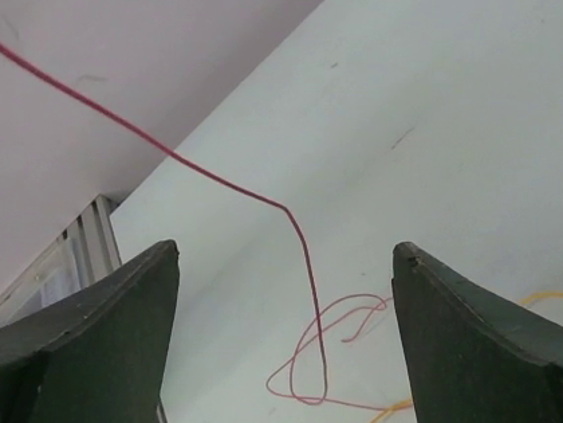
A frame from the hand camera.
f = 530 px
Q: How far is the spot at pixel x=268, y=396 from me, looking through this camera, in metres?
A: 0.411 m
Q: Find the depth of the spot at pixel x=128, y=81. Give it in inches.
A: 24.5 in
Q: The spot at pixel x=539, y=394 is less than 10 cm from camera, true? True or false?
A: True
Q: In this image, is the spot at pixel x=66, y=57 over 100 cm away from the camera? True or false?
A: False
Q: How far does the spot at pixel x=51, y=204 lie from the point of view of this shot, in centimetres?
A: 68.1 cm
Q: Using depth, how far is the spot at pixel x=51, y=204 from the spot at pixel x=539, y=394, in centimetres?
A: 70.1 cm
